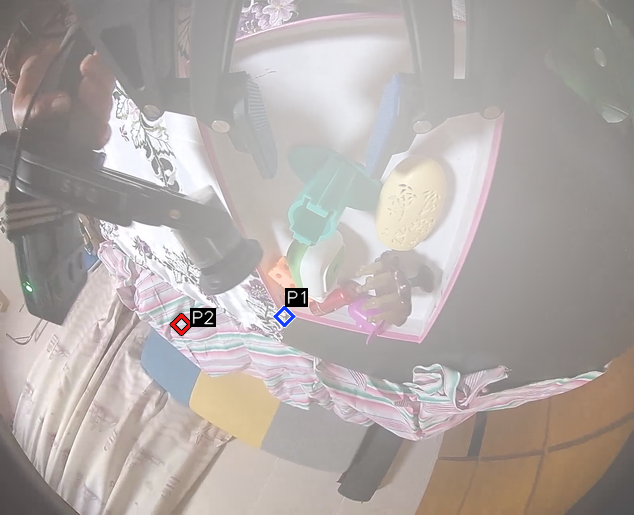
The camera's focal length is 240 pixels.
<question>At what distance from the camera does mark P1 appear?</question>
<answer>approx. 37.7 centimetres</answer>
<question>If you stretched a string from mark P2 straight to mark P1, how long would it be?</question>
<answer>approx. 56.0 centimetres</answer>
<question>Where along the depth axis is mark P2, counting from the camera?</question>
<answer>approx. 70.0 centimetres</answer>
